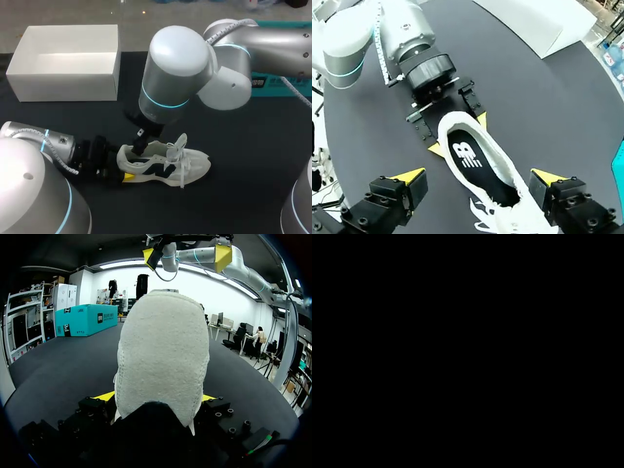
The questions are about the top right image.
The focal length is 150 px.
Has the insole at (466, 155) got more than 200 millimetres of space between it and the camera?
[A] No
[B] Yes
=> [B] Yes
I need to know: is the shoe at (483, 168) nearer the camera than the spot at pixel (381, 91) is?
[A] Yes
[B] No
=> [A] Yes
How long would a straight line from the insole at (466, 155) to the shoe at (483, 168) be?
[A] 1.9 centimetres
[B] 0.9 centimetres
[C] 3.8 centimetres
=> [C] 3.8 centimetres
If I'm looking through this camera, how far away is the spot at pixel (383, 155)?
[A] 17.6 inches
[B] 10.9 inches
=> [B] 10.9 inches
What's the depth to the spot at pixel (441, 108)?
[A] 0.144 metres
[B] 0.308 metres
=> [B] 0.308 metres
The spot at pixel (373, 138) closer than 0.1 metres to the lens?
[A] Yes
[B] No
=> [B] No
